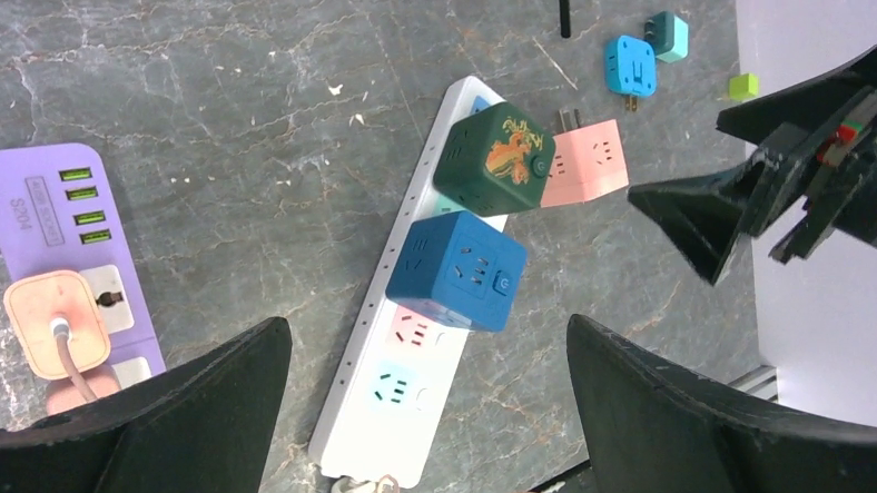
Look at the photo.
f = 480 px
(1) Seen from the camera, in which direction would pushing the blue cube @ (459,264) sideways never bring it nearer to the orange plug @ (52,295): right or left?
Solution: right
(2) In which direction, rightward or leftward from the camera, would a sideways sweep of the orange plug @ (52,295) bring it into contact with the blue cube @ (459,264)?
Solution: rightward
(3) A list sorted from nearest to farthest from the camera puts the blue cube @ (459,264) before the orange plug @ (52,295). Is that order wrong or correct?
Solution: wrong
